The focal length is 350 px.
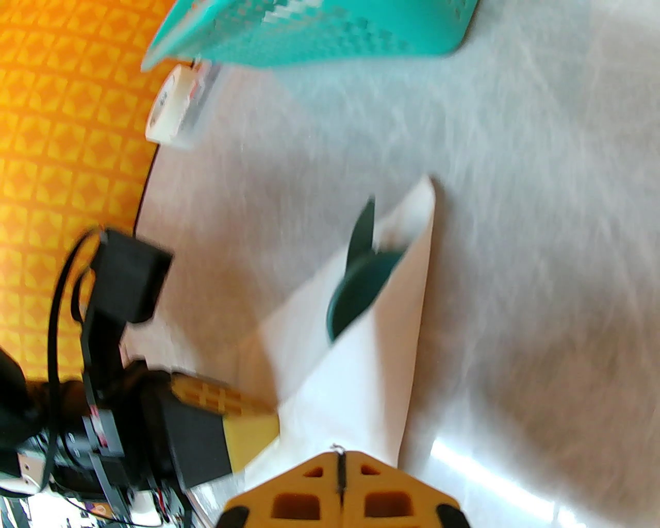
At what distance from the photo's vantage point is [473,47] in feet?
0.41

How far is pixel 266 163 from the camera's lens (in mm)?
228

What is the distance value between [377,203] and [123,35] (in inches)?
23.42

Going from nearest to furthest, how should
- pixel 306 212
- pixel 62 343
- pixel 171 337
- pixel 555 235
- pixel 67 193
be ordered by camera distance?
pixel 555 235
pixel 306 212
pixel 171 337
pixel 67 193
pixel 62 343

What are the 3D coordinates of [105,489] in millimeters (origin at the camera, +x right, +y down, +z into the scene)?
(-116, 103, 118)

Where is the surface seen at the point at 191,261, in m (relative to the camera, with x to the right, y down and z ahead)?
(-0.133, -0.021, 0.298)

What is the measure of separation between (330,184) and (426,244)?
0.07 metres

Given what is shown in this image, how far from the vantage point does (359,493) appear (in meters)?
0.07

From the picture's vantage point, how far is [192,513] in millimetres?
280

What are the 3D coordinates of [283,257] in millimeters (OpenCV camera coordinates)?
(-30, -16, 201)

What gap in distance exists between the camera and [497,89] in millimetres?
118

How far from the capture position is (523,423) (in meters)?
0.10

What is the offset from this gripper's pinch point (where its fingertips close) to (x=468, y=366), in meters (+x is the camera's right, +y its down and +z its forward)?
(0.048, -0.018, 0.030)

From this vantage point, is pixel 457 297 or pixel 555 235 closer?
pixel 555 235

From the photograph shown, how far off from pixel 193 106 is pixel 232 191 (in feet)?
0.61

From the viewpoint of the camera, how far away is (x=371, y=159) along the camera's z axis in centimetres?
16.3

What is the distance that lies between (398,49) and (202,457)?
0.739ft

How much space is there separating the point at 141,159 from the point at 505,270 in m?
0.60

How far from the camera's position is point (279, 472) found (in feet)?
0.61

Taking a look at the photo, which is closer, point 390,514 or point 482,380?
point 390,514

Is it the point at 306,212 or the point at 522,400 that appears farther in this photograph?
the point at 306,212

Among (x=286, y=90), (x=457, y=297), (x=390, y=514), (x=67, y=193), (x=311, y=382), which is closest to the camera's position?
(x=390, y=514)

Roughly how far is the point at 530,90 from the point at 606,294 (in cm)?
8.6

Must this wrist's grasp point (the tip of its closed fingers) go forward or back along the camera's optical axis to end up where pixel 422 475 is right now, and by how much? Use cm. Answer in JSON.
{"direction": "forward", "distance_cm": 3.6}

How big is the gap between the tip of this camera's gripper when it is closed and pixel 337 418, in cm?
6.0

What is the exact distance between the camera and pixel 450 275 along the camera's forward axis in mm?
130

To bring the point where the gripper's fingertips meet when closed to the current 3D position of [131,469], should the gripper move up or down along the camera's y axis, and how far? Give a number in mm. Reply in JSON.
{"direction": "down", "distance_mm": 44}
